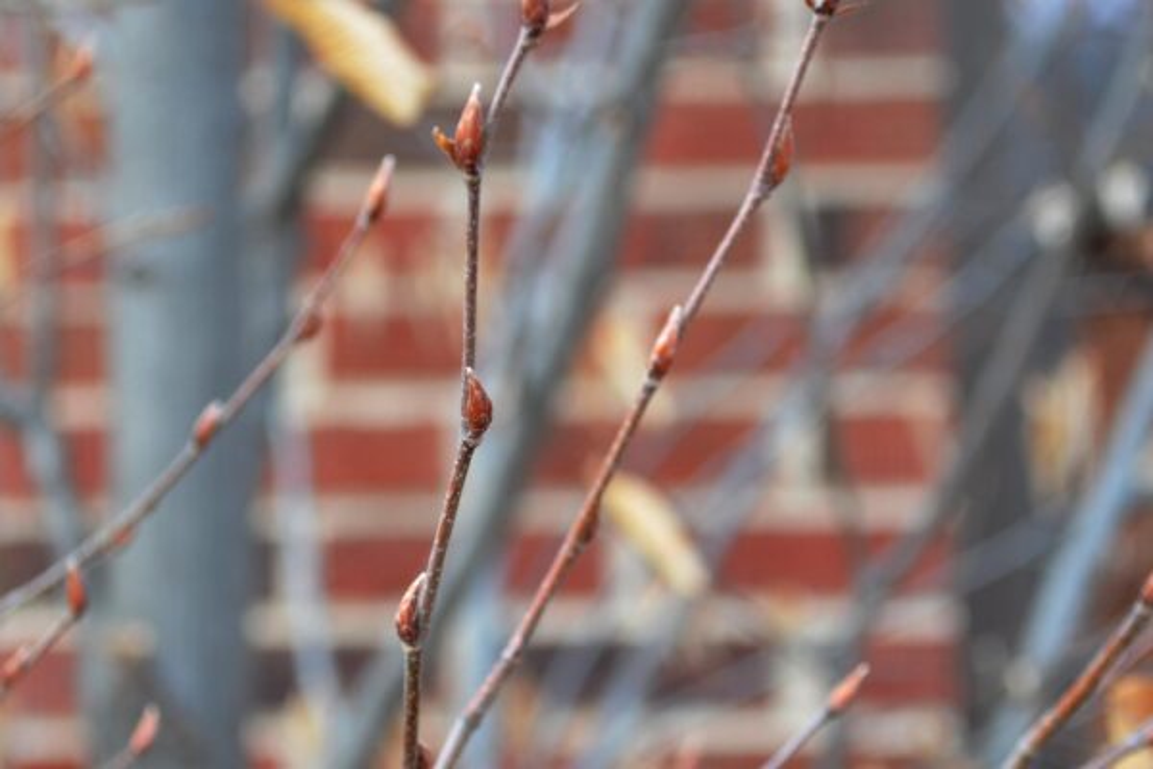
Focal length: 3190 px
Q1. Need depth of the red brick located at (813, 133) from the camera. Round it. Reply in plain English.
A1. I'd estimate 2.2 metres.

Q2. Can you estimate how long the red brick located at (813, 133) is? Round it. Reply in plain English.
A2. close to 0.2 metres

